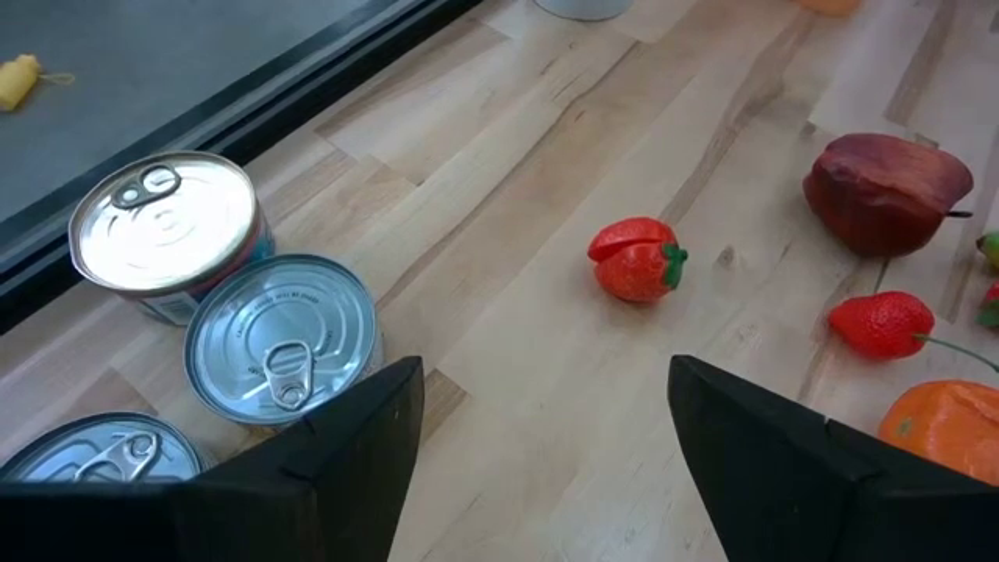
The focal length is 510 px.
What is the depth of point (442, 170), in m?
0.33
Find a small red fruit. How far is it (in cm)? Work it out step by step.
Location: (882, 322)
Opposite edges: (876, 293), (889, 358)
Size in pixels = √((889 − 876)² + (358 − 293)²) = 66 px
True size ≈ 3.4 cm
Distance = focal length × true size ÷ size in pixels = 510 × 3.4 ÷ 66 = 26.3 cm
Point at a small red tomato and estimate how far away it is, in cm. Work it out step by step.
Location: (640, 258)
Opposite edges: (597, 280), (676, 241)
Size in pixels = √((676 − 597)² + (280 − 241)²) = 88 px
True size ≈ 4.5 cm
Distance = focal length × true size ÷ size in pixels = 510 × 4.5 ÷ 88 = 26.1 cm
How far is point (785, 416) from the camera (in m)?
0.07
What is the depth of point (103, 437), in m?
0.20
